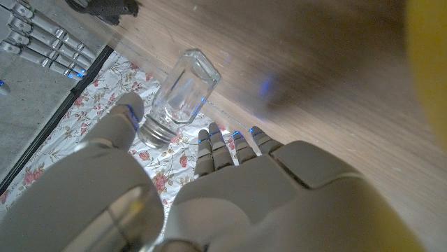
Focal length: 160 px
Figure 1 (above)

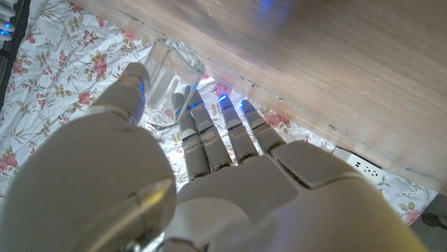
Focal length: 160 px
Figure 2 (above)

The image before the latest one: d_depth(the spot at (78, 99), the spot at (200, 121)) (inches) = 5.0
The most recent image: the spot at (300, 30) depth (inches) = 3.7
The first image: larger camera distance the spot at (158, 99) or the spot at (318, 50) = spot at (158, 99)
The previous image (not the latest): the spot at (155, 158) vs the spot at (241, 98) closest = spot at (241, 98)
